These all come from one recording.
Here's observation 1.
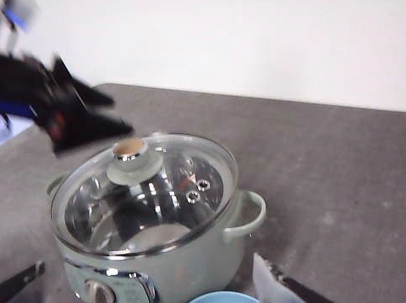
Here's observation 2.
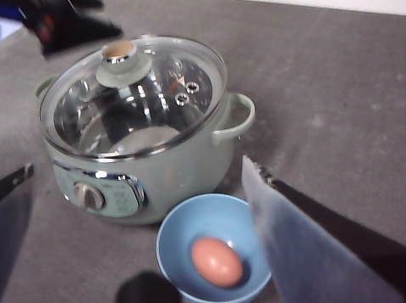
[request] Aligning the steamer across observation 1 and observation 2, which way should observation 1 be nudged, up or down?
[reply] Up.
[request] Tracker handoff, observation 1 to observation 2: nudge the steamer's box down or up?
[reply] Up.
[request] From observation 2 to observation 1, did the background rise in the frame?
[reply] No.
